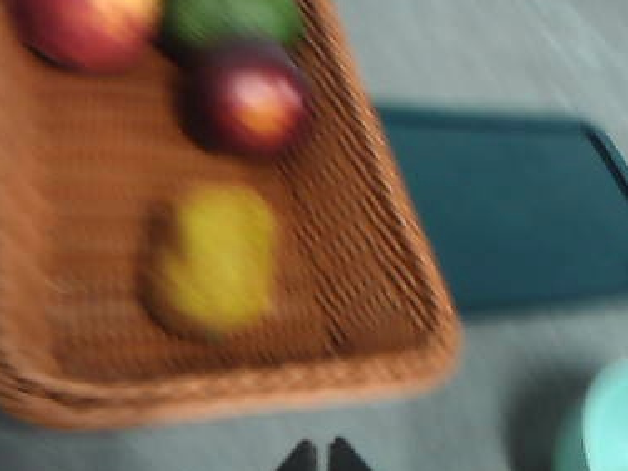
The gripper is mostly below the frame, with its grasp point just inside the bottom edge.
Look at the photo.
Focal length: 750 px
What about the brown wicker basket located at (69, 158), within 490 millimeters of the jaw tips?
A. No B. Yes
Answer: B
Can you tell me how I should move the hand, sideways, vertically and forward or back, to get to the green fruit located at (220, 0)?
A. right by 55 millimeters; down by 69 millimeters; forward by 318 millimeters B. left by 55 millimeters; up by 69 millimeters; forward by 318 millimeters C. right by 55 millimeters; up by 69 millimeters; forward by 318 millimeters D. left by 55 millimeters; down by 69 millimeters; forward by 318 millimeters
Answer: B
